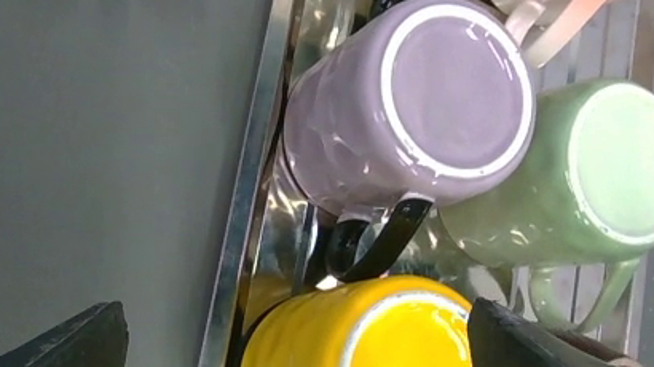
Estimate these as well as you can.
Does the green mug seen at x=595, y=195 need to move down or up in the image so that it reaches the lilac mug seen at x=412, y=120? Up.
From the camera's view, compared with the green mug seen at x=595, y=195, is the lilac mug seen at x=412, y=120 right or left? Left.
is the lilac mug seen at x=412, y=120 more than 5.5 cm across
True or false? True.
